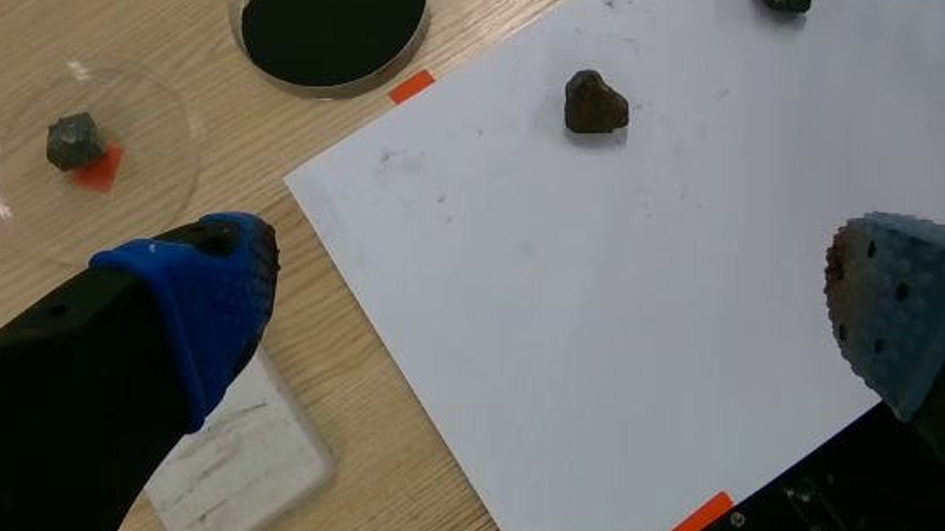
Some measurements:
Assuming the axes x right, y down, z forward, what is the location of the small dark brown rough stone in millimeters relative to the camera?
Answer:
(39, -60, 273)
